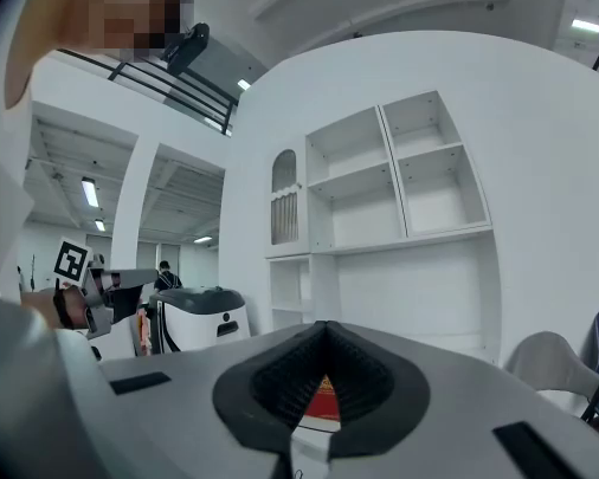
Is the camera closer to point (485, 172) than to point (330, 148)? (yes/no)
Answer:
yes
What depth would a depth sensor at the camera report for point (309, 231)?
Answer:
803 mm, roughly.
How much farther from the viewer is point (194, 133) than point (320, 286)?
Answer:
Looks like 945 mm.
How much distance lies between point (292, 102) and point (485, 172), point to point?
Answer:
Somewhere around 1607 mm.
So how far away from us is point (292, 102) in this picture?
Answer:
Approximately 1412 mm.
What's the depth of point (314, 70) in this frame?
Answer:
Roughly 1324 mm from the viewpoint.
